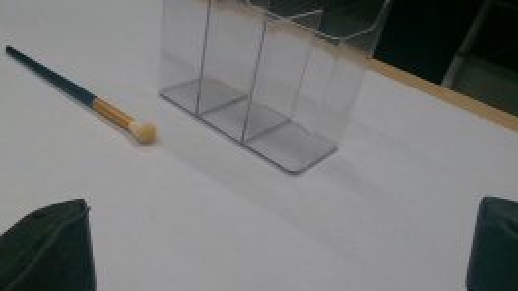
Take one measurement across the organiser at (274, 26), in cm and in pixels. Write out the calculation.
Actual size: about 13.1 cm
Edges: (164, 22), (357, 90)
Size in the image = sqrt((357 - 164)^2 + (90 - 22)^2) = 205 px
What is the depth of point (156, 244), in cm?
19.9
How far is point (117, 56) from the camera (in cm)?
34.9
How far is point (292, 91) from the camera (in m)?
0.234
